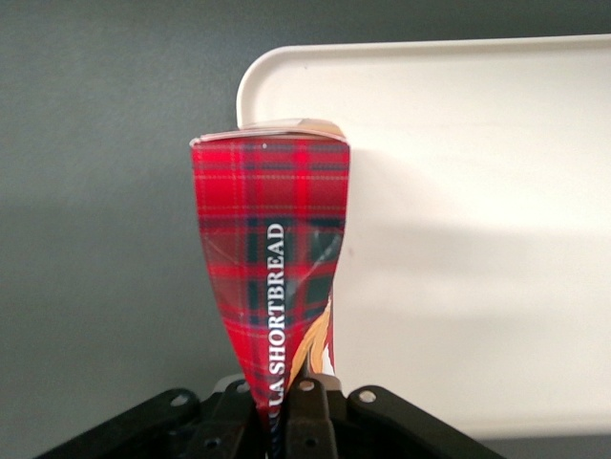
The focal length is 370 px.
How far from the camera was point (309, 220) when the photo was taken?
0.330ft

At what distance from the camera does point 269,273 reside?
0.102 meters

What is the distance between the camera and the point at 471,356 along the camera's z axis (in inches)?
10.29

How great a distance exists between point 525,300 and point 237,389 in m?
0.223

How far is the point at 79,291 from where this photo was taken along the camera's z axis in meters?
0.255

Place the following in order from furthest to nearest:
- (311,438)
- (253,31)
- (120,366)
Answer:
(120,366) → (253,31) → (311,438)

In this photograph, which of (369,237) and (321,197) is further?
(369,237)

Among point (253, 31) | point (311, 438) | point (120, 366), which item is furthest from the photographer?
point (120, 366)

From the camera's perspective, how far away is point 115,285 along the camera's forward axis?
0.255 meters

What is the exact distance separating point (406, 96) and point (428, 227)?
8.6 centimetres

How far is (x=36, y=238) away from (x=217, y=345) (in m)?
0.142

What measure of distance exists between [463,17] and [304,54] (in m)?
0.104

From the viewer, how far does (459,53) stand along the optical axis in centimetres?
23.3

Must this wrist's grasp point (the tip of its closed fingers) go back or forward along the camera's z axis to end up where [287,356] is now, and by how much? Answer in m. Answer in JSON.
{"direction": "back", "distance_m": 0.055}

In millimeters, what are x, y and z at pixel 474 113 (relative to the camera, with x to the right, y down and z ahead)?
(108, -78, 238)

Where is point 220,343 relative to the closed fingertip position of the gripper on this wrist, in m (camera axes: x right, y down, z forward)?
(-0.051, 0.025, 0.100)

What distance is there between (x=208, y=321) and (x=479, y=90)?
238mm

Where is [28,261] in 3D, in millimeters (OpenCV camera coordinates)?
(-191, 18, 251)

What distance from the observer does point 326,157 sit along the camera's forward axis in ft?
0.321

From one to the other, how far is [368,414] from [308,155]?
72mm

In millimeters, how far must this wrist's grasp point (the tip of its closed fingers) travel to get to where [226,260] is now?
78

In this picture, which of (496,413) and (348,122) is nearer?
(348,122)

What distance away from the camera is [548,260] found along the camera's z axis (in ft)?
0.824

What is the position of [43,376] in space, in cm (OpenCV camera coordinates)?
(-18.9, 10.1, 26.3)

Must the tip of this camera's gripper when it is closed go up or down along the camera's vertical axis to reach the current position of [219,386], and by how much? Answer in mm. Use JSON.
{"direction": "down", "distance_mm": 49}

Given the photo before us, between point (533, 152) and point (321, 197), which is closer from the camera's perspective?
point (321, 197)

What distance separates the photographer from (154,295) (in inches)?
10.10
